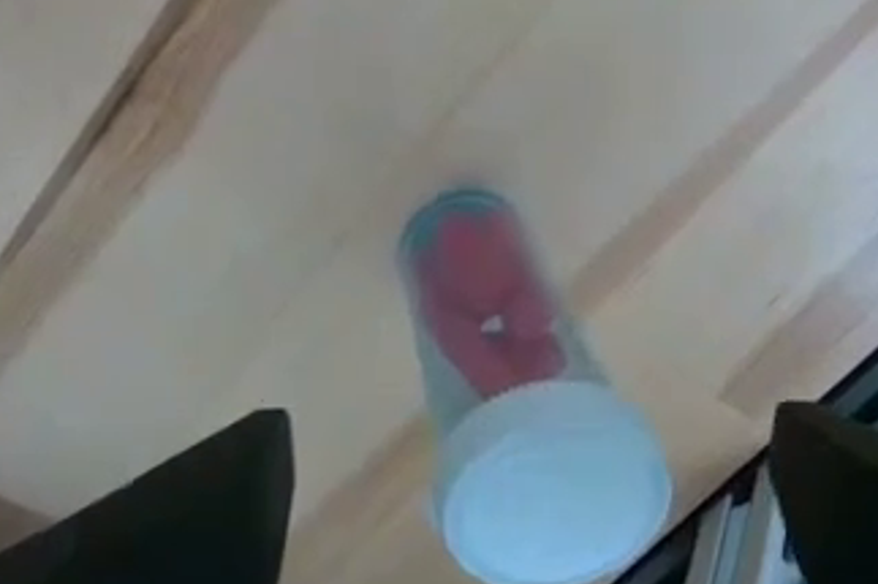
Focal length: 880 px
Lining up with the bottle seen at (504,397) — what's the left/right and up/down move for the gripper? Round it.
Left 0 cm, up 1 cm
